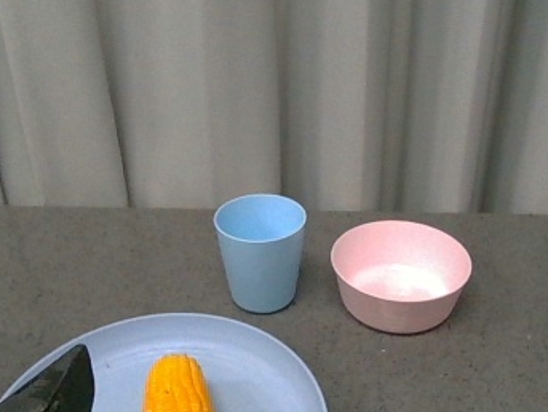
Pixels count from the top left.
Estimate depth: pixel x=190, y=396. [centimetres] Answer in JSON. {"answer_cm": 41.3}
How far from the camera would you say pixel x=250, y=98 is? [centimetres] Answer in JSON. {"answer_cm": 65.9}
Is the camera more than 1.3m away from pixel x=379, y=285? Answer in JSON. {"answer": false}
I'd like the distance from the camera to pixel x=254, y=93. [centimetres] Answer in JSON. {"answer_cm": 65.8}
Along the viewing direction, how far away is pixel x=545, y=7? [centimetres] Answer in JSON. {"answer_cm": 62.1}
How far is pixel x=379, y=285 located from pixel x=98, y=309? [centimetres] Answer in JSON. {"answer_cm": 25.5}
